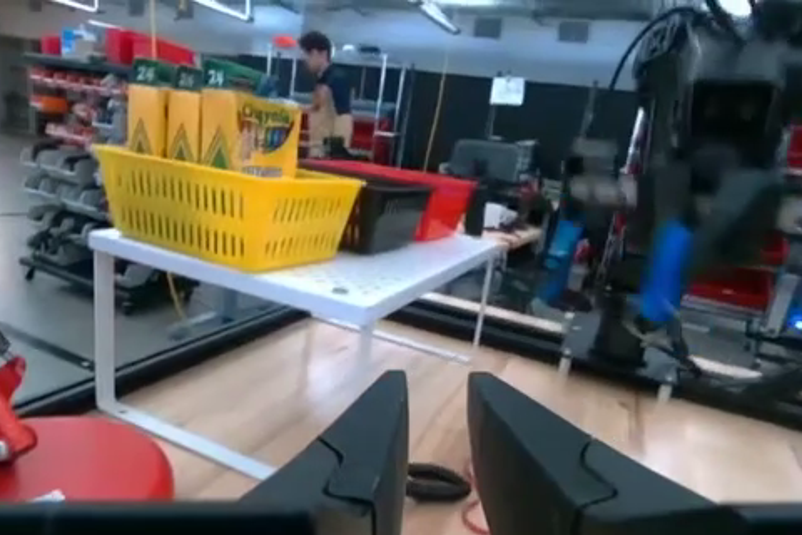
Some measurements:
If the yellow-and-green crayon box @ x=249, y=126 were knocked straight sideways toward the closer of the photo's left and right edges, which edge would it head for, right or left?
left

If the arm reached for the image centre instead of the yellow-and-green crayon box @ x=249, y=126, which way would it be off from the yellow-and-green crayon box @ x=249, y=126, left or right?
right

